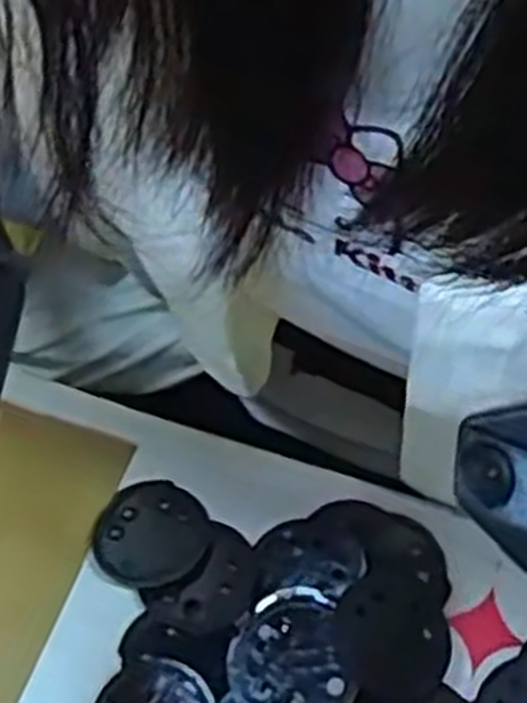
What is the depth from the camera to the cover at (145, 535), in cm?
26.2
